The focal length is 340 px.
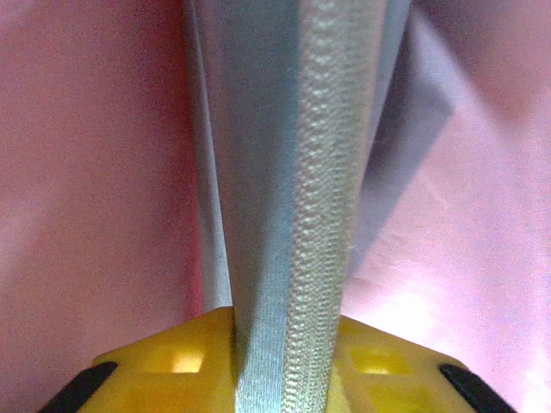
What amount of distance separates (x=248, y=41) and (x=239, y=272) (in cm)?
4.9

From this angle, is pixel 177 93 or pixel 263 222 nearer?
pixel 263 222

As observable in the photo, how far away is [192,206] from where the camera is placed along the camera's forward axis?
0.467ft

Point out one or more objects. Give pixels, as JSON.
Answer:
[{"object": "bag", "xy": [86, 172]}]

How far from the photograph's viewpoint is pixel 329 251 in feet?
0.21

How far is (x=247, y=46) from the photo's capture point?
0.06 m

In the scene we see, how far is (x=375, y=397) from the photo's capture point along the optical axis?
57mm

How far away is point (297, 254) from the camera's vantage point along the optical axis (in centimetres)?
6.6

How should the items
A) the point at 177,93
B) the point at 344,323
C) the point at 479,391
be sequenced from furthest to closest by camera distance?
the point at 177,93, the point at 344,323, the point at 479,391

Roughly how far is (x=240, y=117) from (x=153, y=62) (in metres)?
0.06

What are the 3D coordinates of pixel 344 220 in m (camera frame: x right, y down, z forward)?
(0.013, 0.003, 0.064)

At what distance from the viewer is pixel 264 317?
73mm

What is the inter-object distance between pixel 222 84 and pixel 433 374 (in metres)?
0.07

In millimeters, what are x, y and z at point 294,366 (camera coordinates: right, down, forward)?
(4, 33, 70)

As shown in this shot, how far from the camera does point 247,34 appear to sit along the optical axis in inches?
2.48

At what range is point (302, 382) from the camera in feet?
0.23

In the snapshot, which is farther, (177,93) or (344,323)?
(177,93)
